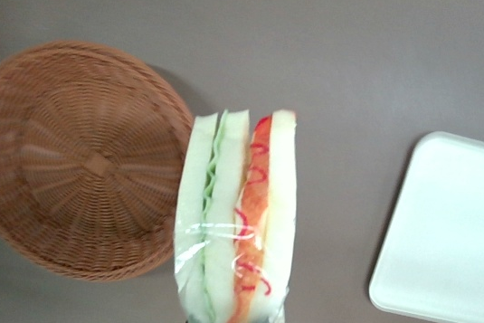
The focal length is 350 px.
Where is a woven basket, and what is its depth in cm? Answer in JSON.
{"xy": [88, 128], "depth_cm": 44.5}
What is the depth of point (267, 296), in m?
0.126
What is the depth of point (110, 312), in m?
0.525
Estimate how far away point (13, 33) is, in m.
0.432
